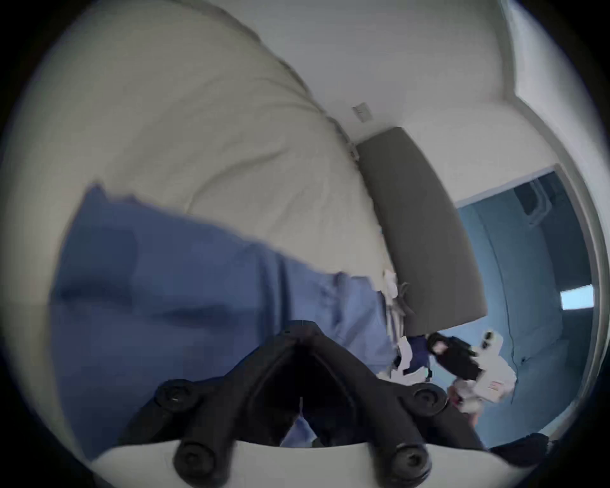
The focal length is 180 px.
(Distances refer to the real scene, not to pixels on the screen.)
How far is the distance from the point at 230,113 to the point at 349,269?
0.366 metres

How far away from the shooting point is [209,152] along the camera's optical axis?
15.8 centimetres

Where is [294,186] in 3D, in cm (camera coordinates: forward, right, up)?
(29.3, -1.8, 9.9)

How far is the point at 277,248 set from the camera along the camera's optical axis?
206mm

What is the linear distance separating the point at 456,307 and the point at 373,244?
22.38 inches

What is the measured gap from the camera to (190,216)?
125 millimetres

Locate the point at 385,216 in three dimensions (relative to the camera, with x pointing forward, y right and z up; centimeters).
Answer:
(106.1, 50.9, 18.1)

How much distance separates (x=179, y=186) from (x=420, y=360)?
43.96 inches

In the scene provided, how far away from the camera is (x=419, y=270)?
84.4 cm

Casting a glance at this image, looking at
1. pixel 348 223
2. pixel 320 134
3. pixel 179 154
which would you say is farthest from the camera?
pixel 320 134

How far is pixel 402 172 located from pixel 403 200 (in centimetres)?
22.4

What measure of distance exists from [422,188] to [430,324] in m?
0.807

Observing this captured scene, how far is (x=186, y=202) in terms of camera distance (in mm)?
126

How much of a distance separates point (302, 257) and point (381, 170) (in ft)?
4.010

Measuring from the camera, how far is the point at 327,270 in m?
0.295

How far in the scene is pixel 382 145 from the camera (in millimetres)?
1227

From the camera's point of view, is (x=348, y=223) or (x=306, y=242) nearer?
(x=306, y=242)

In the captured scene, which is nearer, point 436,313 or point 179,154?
point 179,154

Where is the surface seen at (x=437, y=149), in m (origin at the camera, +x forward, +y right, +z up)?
(1.010, 1.012, 0.732)

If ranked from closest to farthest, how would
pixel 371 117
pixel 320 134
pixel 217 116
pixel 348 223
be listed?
pixel 217 116 < pixel 348 223 < pixel 320 134 < pixel 371 117

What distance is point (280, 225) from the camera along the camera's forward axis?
225 mm

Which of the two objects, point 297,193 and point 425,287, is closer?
point 297,193

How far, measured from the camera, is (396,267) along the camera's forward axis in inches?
36.67
